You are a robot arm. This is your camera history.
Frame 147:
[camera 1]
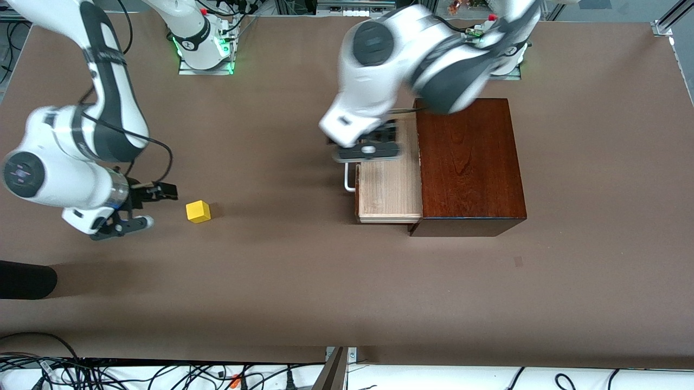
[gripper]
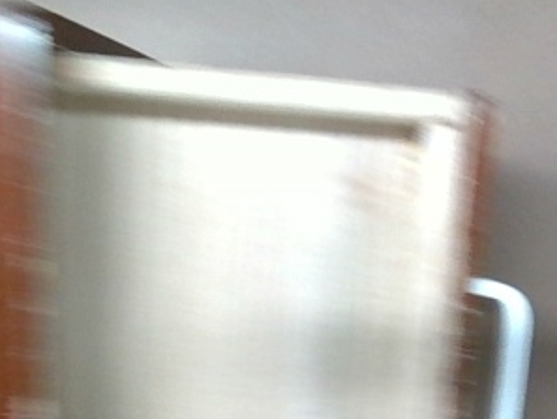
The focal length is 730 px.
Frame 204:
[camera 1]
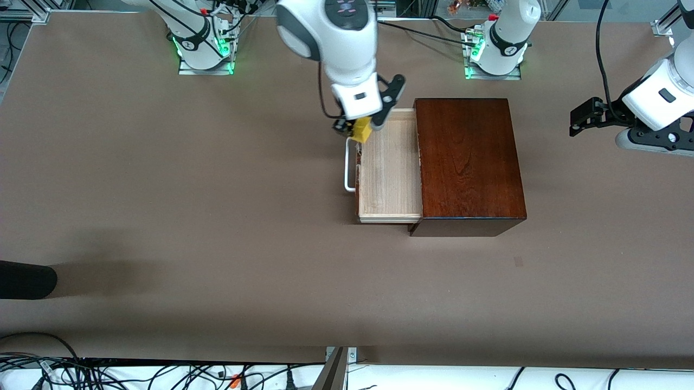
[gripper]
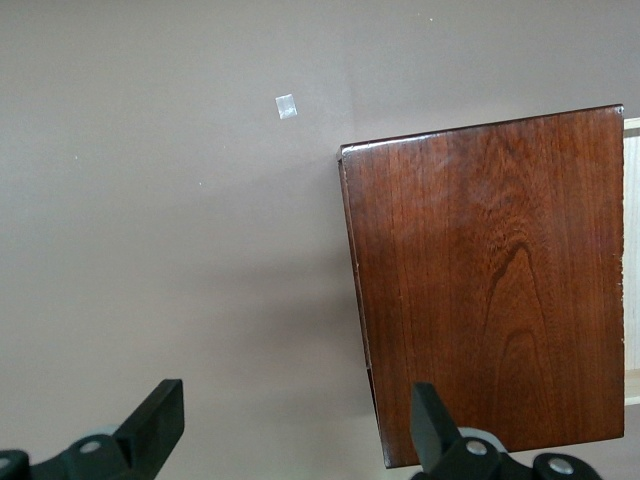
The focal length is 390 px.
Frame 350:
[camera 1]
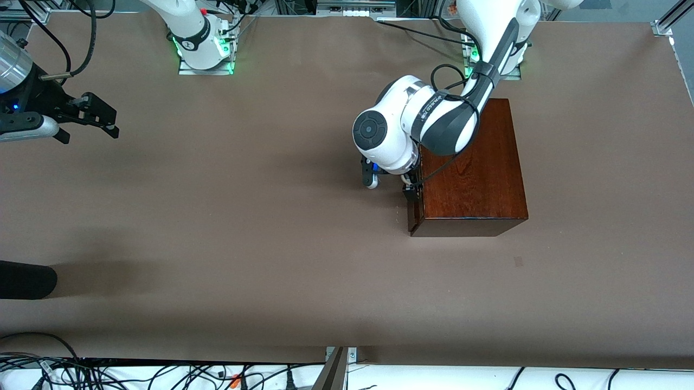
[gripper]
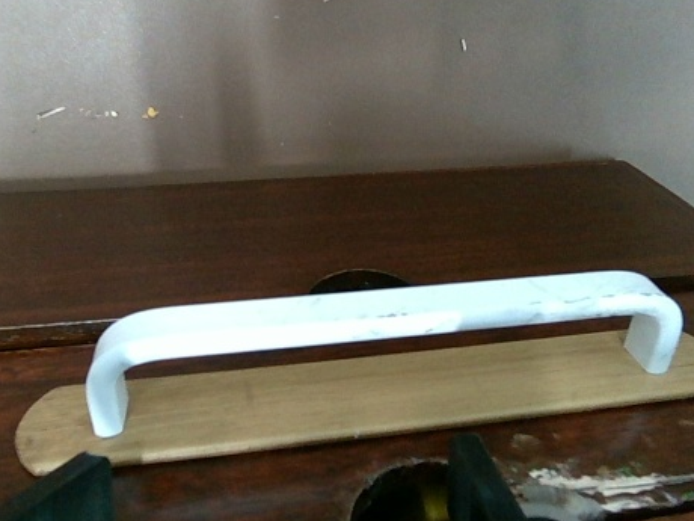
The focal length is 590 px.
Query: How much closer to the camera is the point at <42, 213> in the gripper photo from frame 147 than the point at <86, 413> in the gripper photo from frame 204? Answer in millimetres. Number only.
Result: 345
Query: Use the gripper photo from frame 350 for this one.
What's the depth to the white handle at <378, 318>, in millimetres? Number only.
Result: 151
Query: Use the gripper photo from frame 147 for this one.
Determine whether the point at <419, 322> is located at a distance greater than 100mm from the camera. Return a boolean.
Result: true
